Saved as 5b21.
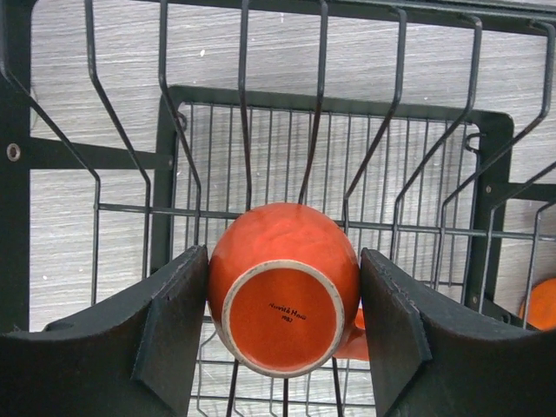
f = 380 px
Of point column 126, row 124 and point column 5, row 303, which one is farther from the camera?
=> Point column 126, row 124.
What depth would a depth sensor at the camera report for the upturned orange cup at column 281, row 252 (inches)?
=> 4.7 inches.
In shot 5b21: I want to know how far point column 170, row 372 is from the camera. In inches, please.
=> 4.0 inches.
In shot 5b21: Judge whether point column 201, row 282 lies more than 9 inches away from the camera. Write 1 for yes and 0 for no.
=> 0
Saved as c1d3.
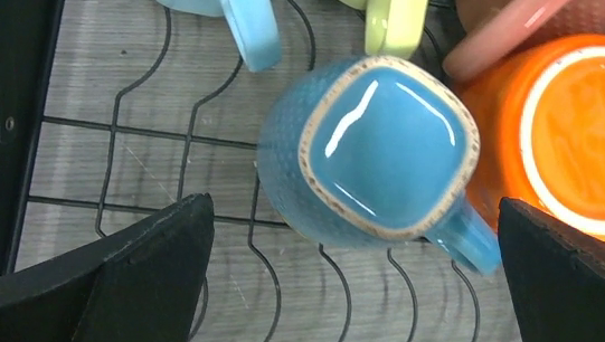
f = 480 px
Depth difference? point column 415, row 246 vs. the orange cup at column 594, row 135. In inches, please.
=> 3.7 inches.
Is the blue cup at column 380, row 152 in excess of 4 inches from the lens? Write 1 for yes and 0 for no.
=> 1
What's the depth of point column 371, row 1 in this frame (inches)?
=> 8.7 inches.
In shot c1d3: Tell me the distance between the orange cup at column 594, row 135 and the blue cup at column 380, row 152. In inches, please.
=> 3.5 inches.
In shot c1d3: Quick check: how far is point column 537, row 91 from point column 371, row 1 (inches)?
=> 3.7 inches.
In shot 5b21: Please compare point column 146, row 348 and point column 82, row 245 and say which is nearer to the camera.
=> Point column 146, row 348.
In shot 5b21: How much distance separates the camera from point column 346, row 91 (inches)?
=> 14.0 inches.
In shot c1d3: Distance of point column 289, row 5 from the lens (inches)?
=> 10.6 inches.
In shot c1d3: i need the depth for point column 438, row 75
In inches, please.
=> 10.6 inches.
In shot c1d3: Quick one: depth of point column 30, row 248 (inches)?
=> 10.2 inches.
